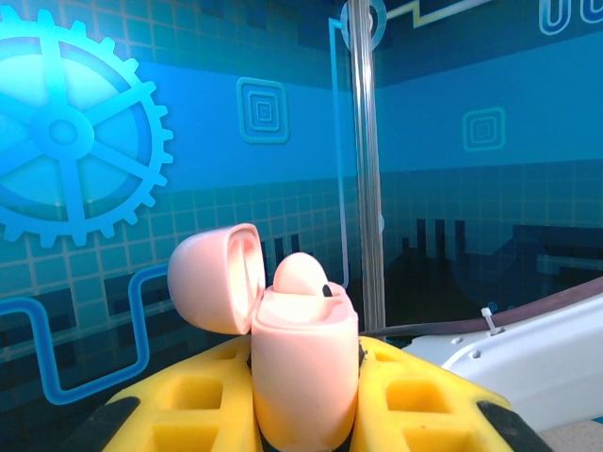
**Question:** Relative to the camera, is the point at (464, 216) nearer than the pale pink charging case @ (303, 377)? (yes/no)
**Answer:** no

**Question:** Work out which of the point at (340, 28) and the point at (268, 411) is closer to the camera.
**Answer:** the point at (268, 411)

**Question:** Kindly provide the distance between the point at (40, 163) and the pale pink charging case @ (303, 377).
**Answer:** approx. 0.514m

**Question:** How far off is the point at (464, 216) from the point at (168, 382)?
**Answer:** approx. 0.754m

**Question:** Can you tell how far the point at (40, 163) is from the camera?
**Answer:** approx. 0.448m

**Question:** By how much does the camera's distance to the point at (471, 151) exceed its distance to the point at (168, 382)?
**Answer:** approx. 0.636m

